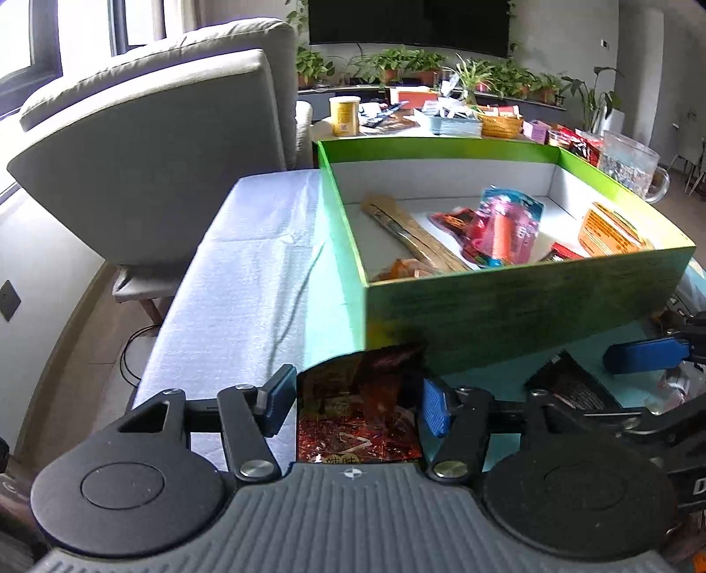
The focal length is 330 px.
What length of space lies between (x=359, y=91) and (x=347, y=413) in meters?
2.39

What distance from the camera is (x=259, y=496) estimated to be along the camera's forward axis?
0.05 metres

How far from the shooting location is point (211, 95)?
14.74 inches

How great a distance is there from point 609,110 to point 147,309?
139.12 inches

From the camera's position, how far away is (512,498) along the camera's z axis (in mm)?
46

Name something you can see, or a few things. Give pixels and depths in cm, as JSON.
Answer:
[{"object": "green box", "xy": [521, 309], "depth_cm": 14.4}, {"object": "long tan packet", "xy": [411, 234], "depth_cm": 25.2}, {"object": "red snack packet", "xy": [358, 414], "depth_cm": 13.2}]

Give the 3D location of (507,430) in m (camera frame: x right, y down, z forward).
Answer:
(0.047, 0.041, 0.087)

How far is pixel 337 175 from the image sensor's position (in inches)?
11.46

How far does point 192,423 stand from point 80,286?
1.25 meters

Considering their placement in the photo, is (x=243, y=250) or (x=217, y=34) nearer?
(x=243, y=250)

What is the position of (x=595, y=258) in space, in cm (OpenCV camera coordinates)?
(12.0, -1.8, 13.1)

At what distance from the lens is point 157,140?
0.42 meters

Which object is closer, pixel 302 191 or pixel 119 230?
pixel 302 191

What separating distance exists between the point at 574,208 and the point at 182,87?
0.52 m

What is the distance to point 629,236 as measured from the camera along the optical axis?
19.7 centimetres

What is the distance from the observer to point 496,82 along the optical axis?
200.4cm

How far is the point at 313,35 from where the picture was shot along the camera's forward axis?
72.24 inches

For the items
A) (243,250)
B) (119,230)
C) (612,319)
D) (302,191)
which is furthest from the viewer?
(119,230)
